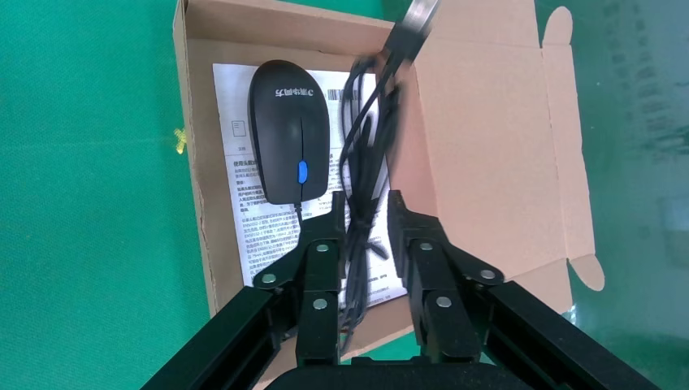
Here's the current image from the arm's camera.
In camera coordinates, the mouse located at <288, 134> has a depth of 24.1 centimetres.
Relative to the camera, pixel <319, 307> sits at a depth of 8.5 centimetres.
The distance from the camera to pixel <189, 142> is 22.1 centimetres.
